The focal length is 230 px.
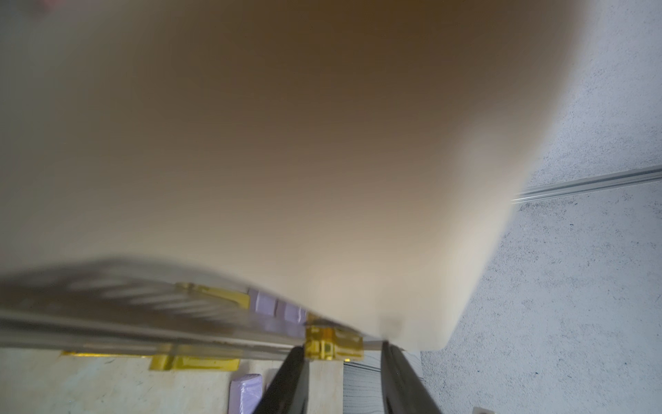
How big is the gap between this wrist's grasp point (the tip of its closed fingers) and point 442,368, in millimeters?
643

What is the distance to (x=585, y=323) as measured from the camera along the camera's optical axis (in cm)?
53.8

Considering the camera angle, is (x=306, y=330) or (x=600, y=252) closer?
(x=306, y=330)

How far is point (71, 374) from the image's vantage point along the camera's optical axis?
6.41 inches

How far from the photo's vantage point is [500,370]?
55.3 cm

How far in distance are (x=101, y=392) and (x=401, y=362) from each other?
0.782ft

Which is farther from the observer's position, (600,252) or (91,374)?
(600,252)

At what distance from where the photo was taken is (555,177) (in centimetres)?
64.5

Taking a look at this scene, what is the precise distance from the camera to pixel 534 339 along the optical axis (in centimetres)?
55.6

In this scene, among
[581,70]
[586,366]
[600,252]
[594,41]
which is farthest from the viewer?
[600,252]

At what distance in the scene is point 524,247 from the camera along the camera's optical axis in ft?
2.11

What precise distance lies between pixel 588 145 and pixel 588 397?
531 mm

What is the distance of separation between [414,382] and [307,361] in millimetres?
38

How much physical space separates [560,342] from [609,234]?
298 millimetres

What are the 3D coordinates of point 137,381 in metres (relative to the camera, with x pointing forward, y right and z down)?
(0.199, -0.173, 0.131)

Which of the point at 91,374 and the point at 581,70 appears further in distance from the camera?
the point at 581,70

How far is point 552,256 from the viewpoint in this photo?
61.4 cm

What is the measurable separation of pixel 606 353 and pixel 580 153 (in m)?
0.44

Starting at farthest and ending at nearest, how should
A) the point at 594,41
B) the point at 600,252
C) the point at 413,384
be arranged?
the point at 600,252 > the point at 594,41 > the point at 413,384

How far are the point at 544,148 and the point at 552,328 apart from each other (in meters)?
0.40

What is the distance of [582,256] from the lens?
59.1 cm

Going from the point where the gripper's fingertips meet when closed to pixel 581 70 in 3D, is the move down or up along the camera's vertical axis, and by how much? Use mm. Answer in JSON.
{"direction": "up", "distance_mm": 303}

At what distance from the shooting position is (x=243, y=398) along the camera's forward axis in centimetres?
27.6

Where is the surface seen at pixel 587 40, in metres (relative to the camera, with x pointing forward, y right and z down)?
(0.381, 0.409, -0.275)

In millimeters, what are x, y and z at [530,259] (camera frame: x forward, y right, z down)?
(628, 522, 104)

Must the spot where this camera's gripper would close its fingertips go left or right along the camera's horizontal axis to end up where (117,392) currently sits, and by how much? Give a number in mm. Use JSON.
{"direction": "left", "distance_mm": 178}

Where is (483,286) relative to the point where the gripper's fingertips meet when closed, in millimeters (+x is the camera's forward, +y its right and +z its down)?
(544, 399, 126)
